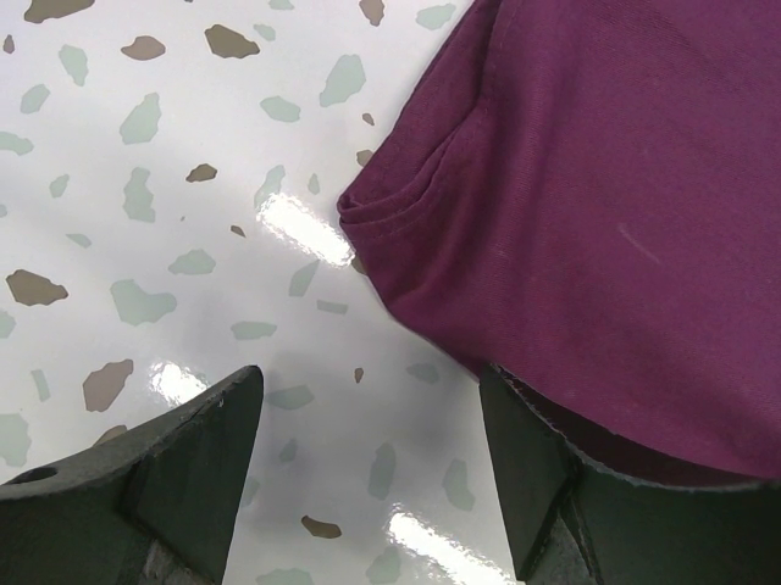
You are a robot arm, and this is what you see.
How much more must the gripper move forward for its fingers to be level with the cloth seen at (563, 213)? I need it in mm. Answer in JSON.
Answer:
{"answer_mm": 49}
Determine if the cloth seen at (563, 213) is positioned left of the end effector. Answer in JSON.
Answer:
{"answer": false}
